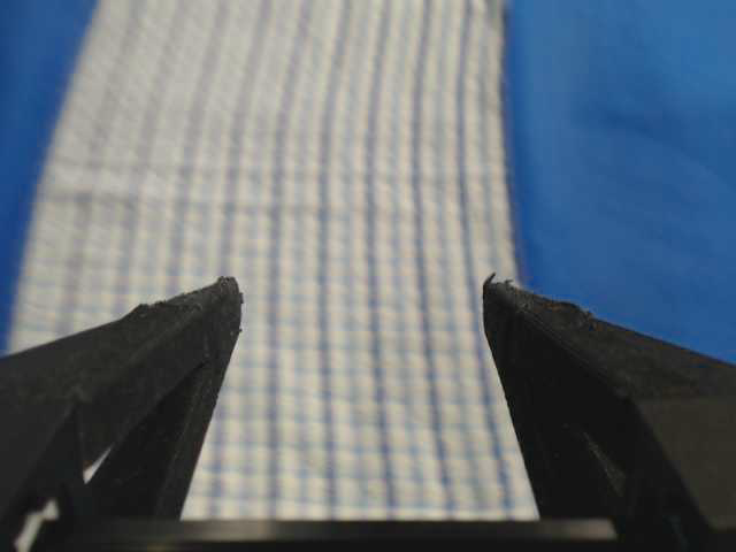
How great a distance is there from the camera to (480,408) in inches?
15.23

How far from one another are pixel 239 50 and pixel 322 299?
189 millimetres

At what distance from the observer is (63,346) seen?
0.376 ft

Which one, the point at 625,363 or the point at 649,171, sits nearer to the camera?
the point at 625,363

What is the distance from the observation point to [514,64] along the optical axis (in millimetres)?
495

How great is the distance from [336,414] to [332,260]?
0.296ft

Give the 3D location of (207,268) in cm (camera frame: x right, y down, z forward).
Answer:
(-8.6, -0.2, 41.7)

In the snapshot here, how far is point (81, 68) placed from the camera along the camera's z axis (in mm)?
474

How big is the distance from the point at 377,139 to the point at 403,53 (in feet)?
0.243

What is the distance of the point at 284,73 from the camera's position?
48.2 centimetres

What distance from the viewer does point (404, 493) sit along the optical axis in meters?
0.366

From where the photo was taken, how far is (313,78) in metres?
0.481

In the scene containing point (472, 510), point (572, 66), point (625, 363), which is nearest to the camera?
point (625, 363)

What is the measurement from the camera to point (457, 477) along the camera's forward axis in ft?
1.215

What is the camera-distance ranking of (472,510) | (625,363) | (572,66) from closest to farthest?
1. (625,363)
2. (472,510)
3. (572,66)

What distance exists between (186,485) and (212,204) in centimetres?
31.5

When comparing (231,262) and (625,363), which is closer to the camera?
(625,363)

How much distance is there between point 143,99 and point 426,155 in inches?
7.19

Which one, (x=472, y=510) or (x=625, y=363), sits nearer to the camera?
(x=625, y=363)

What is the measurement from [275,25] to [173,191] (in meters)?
0.145

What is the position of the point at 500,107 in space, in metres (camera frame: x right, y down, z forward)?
(0.092, -0.107, 0.478)

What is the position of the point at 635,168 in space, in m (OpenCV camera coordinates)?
(0.173, -0.065, 0.461)

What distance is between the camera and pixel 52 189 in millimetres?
433
